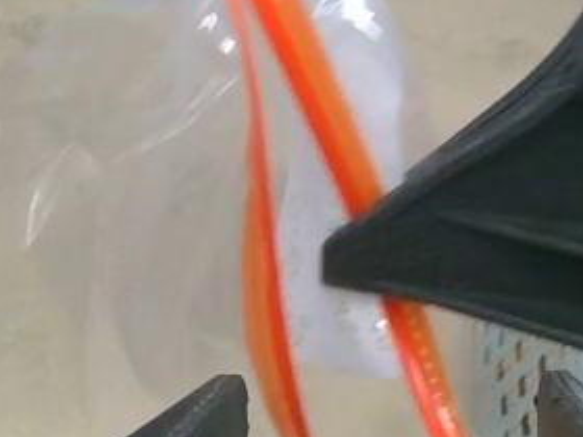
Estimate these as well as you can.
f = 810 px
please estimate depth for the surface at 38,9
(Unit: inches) 22.9 inches
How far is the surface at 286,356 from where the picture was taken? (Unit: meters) 0.228 meters
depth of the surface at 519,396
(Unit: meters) 0.413 meters
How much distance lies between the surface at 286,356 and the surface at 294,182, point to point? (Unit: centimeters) 5.3 centimeters
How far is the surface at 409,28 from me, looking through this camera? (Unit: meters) 0.694 meters
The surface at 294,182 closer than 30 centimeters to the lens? yep
